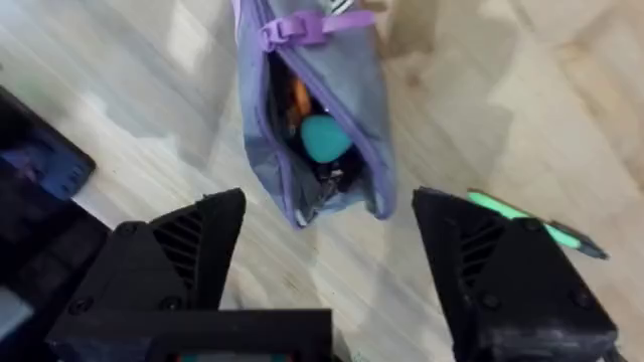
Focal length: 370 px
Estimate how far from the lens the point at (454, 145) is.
Looks like 12.5 in.
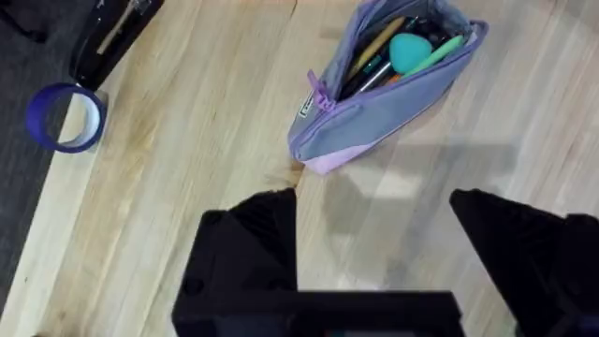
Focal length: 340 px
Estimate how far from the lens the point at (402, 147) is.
Looks like 15.2 in.
